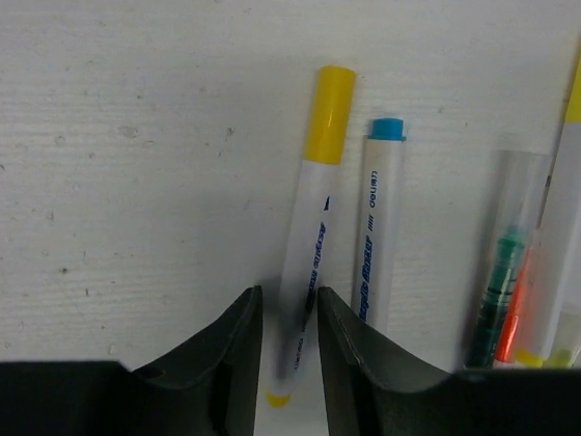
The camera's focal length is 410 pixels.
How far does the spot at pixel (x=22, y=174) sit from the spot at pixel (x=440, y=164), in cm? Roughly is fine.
14cm.
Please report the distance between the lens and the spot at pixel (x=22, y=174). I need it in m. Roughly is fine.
0.14m.
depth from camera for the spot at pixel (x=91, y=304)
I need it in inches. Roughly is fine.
6in.
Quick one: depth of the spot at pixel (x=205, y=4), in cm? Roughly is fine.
13cm.
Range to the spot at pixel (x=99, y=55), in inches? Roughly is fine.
5in.
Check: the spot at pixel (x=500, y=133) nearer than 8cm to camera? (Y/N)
N.
